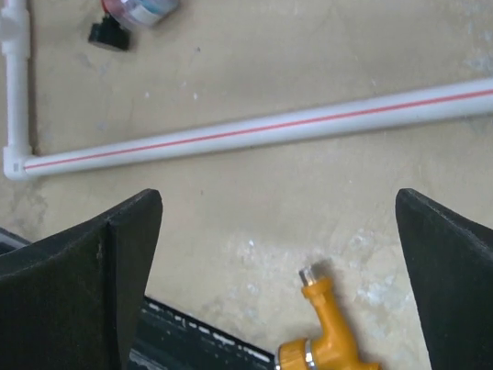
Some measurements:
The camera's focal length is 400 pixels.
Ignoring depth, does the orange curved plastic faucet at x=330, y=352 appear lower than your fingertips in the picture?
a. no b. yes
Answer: b
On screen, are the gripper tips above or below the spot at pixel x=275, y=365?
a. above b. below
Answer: a
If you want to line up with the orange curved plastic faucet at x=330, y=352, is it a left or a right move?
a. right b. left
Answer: a
